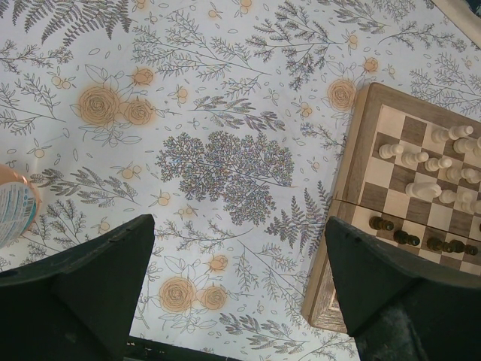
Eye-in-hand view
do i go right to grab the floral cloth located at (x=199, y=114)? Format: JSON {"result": false}
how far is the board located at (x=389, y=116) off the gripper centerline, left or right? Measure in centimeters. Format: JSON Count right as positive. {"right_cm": 17.4}
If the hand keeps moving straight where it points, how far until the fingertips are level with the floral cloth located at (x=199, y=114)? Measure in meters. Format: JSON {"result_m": 0.187}
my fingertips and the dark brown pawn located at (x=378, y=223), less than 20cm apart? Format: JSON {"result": false}
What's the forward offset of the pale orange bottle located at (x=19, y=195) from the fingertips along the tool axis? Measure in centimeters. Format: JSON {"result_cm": 7.4}
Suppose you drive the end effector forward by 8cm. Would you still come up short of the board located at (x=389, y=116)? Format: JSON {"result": true}
